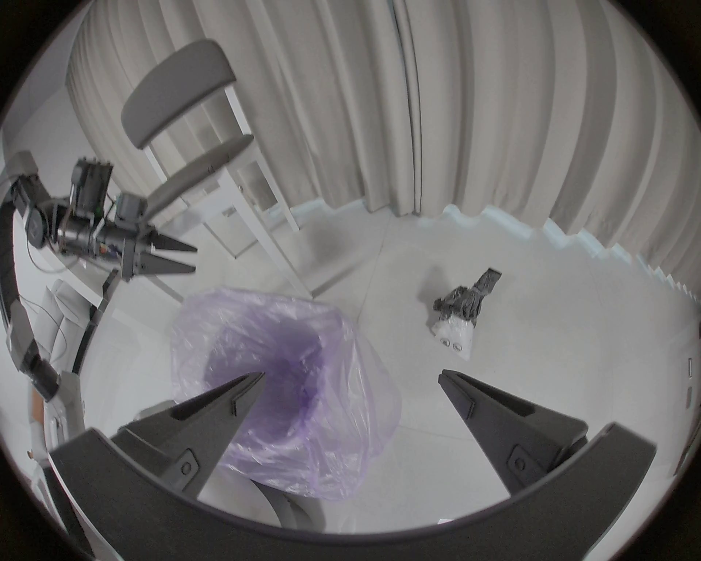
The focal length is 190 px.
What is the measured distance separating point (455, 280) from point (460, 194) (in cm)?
32.2

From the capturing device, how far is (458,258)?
542 millimetres

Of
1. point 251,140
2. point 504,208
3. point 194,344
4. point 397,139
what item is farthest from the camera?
point 504,208

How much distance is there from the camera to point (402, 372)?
40.0 centimetres

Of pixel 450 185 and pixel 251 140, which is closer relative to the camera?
pixel 251 140

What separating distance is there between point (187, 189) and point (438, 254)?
64.7 centimetres

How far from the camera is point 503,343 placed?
0.37m

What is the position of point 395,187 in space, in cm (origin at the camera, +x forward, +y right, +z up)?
(61.3, 16.2, 32.4)

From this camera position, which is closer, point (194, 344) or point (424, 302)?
point (194, 344)

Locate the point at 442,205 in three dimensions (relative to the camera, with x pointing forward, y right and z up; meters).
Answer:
(0.603, 0.332, 0.265)

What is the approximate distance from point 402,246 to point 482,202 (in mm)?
334

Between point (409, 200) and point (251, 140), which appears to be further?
point (409, 200)

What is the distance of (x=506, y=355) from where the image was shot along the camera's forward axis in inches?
13.84

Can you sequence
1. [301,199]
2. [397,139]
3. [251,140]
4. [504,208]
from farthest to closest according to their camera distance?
[301,199], [504,208], [397,139], [251,140]

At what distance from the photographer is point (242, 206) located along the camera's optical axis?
307 mm

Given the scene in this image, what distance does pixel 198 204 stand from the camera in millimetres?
270

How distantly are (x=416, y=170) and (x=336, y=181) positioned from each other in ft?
1.08

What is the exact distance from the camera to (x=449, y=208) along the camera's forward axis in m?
0.67

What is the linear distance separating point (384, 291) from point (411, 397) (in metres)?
0.28

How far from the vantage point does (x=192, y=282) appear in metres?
0.80

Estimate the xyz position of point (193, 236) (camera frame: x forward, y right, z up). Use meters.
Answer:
(1.125, -1.141, 0.323)

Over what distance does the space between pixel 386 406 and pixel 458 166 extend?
72.8 cm

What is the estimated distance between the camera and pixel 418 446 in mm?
299
